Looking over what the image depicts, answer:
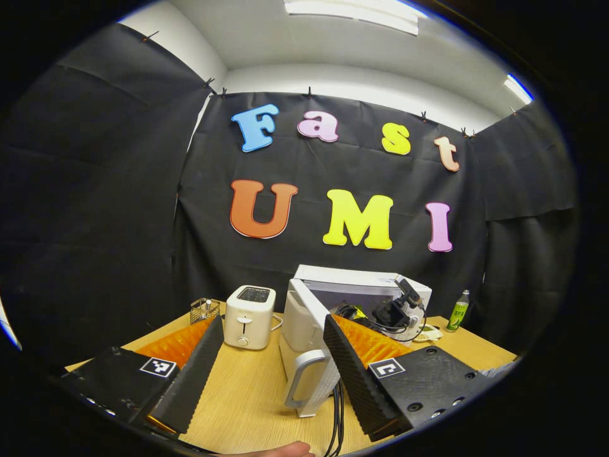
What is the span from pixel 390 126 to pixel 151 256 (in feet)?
4.731

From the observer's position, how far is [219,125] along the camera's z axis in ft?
2.834

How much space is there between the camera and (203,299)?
0.499m

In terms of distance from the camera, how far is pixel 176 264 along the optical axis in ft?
2.530

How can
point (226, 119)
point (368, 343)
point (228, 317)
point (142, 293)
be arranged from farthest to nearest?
point (226, 119) > point (142, 293) > point (228, 317) > point (368, 343)

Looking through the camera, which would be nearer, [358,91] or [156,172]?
[156,172]

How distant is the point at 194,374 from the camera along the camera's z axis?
0.213ft

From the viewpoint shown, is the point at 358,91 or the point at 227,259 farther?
the point at 358,91

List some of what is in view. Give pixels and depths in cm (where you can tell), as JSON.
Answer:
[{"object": "toaster", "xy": [248, 316], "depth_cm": 41.5}, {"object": "swung-out door", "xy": [307, 356], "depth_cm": 20.6}, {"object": "table", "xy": [238, 406]}]

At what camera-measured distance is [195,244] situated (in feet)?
2.627

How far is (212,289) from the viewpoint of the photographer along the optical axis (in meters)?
0.807

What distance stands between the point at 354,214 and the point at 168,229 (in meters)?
0.838

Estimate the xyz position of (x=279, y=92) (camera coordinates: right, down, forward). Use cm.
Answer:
(-11.6, -89.7, 92.8)

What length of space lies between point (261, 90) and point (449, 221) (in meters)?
1.464

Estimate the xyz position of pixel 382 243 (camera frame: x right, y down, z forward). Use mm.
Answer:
(364, 76, 887)

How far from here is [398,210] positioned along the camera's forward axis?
91.5 centimetres

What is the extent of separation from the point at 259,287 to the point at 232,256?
307mm

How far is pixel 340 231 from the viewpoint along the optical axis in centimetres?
89.1
